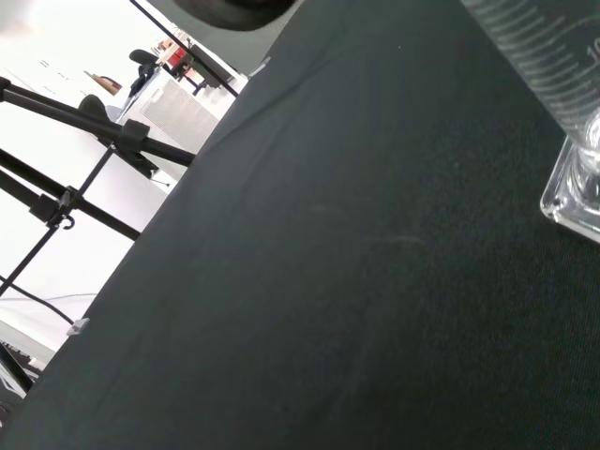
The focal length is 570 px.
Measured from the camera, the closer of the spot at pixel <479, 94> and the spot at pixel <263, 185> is the spot at pixel <479, 94>.
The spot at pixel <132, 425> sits 33.0 cm from the camera.
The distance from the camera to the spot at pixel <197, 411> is 28.3 cm.
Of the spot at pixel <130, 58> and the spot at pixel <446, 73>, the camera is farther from the spot at pixel <130, 58>.
